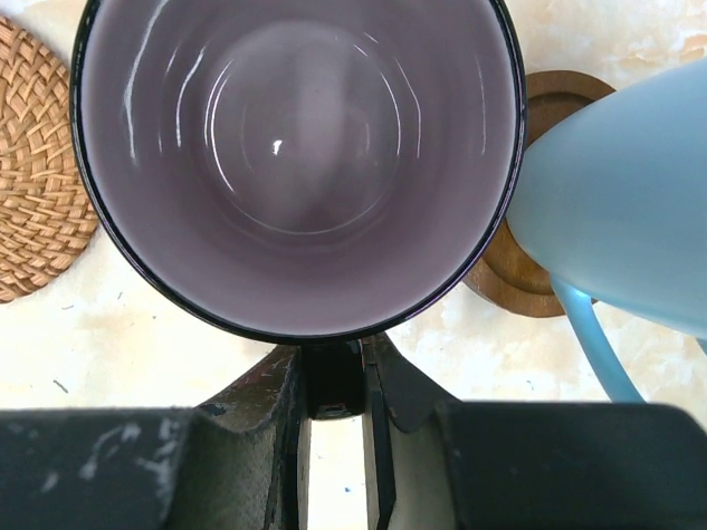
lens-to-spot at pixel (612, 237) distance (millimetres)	130
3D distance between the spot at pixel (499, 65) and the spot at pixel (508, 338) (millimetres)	152
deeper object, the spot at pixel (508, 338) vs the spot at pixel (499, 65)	spot at pixel (508, 338)
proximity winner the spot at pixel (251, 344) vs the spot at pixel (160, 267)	spot at pixel (160, 267)
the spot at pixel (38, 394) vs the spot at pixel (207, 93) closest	spot at pixel (207, 93)
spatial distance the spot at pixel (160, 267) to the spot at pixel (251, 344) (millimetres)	103
